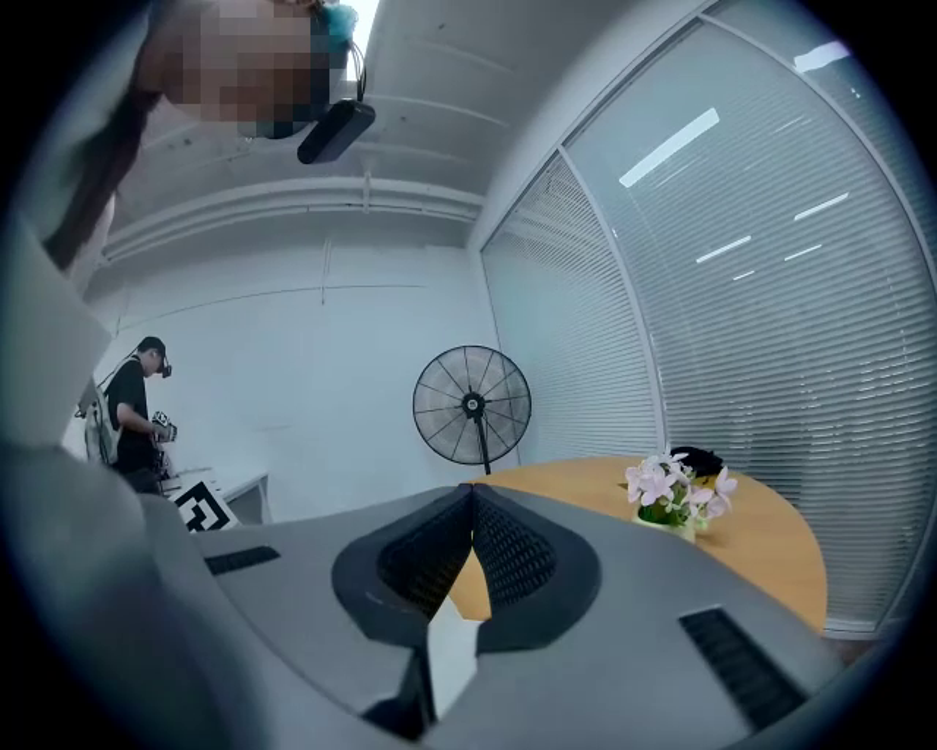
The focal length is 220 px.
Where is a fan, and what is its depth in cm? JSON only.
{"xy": [470, 394], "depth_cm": 147.8}
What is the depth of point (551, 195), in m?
1.080
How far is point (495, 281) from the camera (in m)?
1.771
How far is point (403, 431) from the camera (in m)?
1.628
